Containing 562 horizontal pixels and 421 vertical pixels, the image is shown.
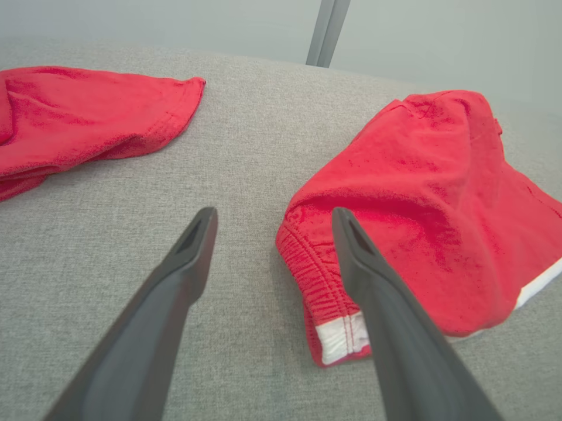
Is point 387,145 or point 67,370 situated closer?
point 67,370

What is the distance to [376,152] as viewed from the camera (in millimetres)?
185

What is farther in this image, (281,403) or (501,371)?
(501,371)

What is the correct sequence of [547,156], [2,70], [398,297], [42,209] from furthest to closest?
[547,156] > [2,70] > [42,209] > [398,297]

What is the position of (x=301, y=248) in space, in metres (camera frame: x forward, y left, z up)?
(0.153, -0.011, -0.020)

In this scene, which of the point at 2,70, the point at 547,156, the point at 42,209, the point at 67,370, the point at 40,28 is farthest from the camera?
the point at 40,28

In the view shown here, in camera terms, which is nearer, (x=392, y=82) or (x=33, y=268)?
(x=33, y=268)

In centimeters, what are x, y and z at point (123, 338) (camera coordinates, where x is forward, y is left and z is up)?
(6.1, 3.4, -2.8)

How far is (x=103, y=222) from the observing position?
0.542ft

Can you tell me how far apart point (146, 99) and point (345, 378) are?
25.8 cm

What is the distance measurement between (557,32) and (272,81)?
3.246 feet

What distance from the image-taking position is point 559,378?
186mm

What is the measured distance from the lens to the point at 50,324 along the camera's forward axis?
131 millimetres

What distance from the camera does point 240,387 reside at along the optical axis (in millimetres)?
139

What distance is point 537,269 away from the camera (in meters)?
0.221

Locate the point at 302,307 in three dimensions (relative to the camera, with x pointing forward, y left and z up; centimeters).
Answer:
(16.7, -1.2, -5.6)

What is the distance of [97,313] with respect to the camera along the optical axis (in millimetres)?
138

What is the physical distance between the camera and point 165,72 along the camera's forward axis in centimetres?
29.3

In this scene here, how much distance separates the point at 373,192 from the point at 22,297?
19.2 cm

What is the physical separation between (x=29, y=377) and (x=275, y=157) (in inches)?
7.77

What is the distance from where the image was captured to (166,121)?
211 millimetres

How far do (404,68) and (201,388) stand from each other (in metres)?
0.880

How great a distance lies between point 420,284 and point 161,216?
0.514 feet
